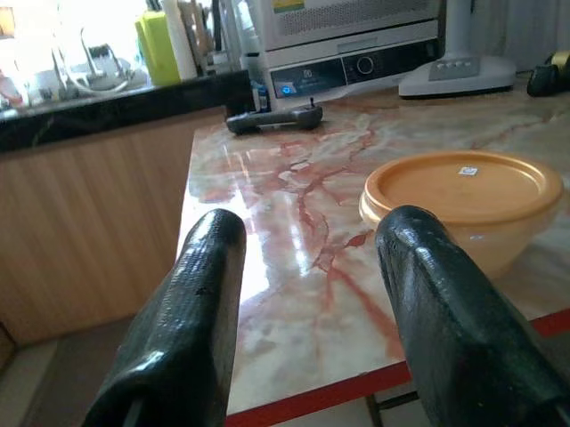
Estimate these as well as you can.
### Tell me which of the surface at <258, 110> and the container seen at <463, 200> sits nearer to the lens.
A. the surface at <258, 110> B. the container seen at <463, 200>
B

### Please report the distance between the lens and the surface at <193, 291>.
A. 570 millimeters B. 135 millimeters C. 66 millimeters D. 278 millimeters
C

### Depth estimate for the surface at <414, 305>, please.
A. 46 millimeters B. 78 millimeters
B

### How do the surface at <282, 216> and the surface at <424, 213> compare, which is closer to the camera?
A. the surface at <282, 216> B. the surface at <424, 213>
B

